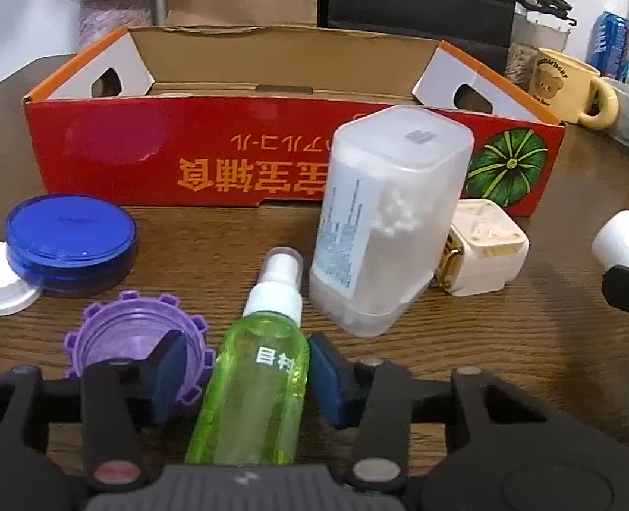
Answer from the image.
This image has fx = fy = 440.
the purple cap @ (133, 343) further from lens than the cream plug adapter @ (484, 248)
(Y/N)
N.
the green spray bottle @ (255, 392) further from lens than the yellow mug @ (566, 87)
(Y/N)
N.
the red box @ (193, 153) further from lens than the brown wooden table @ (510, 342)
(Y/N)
Y.
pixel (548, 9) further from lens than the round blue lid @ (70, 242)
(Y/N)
Y.
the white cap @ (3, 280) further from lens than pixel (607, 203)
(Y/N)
N.
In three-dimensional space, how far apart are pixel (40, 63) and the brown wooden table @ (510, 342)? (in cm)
About 65.3 centimetres apart.
